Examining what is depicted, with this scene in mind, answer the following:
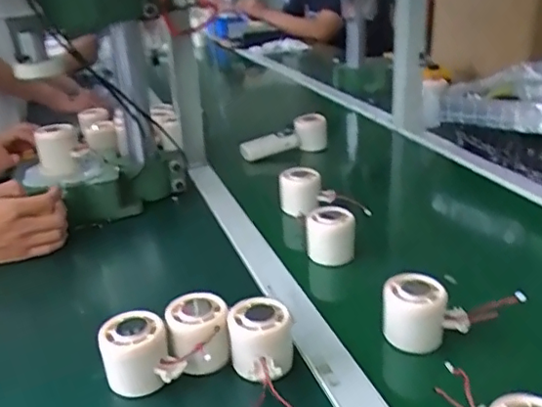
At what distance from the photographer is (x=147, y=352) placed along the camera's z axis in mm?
484

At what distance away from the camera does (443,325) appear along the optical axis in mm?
545

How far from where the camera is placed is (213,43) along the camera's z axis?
8.344ft

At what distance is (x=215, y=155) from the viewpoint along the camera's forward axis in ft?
3.33

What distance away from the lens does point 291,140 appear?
1067mm

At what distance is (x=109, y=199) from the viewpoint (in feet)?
2.81

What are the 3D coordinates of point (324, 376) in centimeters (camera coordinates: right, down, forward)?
(4.8, 15.2, 50.7)

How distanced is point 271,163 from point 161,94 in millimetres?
253

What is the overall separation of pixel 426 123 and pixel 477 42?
581mm

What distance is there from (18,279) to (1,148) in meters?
0.32

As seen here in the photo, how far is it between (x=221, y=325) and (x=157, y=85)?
2.160 feet

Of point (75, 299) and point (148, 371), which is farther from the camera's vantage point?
point (75, 299)

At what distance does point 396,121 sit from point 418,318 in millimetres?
735

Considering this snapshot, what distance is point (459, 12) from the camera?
1637mm

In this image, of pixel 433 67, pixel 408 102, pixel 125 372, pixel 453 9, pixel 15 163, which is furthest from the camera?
pixel 453 9

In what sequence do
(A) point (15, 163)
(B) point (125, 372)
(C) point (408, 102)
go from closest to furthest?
(B) point (125, 372)
(A) point (15, 163)
(C) point (408, 102)

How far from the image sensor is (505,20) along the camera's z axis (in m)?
1.48

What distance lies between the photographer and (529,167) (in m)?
0.91

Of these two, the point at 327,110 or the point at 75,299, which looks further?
the point at 327,110

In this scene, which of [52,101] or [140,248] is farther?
[52,101]

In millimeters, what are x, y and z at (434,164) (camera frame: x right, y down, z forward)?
(333, -79, 1171)

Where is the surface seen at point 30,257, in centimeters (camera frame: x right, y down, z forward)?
(-31.0, 7.0, 74.0)

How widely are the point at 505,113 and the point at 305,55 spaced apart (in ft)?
4.67
